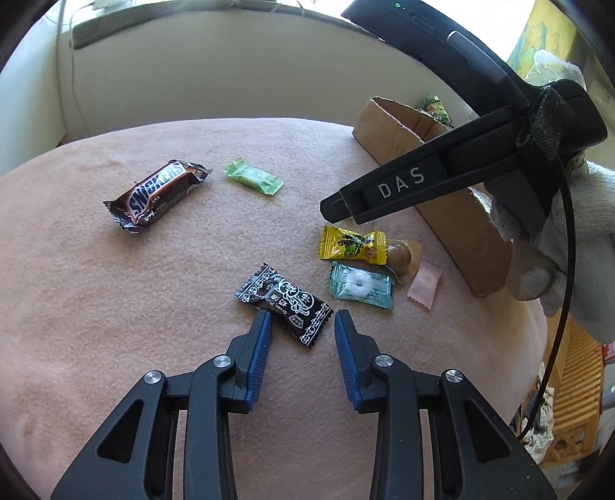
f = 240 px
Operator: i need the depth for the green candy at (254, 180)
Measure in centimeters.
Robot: Around 17.8 cm.
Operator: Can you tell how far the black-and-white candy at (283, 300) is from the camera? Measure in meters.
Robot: Around 0.126 m.
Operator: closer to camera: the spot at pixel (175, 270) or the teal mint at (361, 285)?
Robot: The spot at pixel (175, 270).
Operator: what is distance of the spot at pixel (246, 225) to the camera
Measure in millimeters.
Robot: Around 158 mm.
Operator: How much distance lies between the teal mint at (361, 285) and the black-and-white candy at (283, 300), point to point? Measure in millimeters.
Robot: Around 54 mm.
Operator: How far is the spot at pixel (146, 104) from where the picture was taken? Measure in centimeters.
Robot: Around 41.9 cm.
